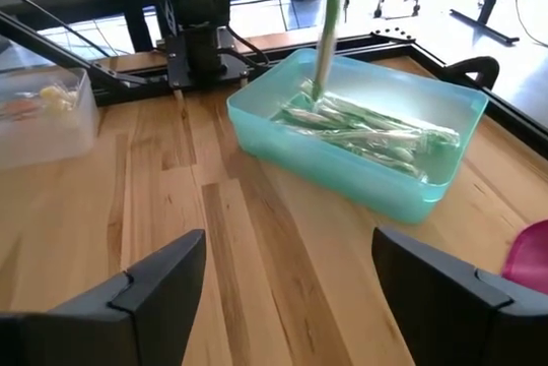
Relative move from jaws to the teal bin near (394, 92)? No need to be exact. 0.16 meters to the right; 0.01 meters up; 0.36 meters forward
